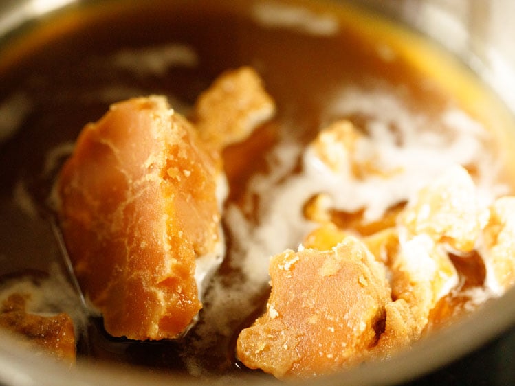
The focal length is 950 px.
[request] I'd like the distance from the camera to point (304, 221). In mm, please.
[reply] Its depth is about 212 mm.
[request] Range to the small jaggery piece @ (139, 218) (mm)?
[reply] I'd estimate 193 mm.
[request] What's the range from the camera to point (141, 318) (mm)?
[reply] It's roughly 187 mm from the lens.
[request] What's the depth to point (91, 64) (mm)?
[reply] 245 mm from the camera.
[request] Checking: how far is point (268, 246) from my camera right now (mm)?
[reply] 208 mm, roughly.
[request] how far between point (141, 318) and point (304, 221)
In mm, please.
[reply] Best guess: 45 mm.
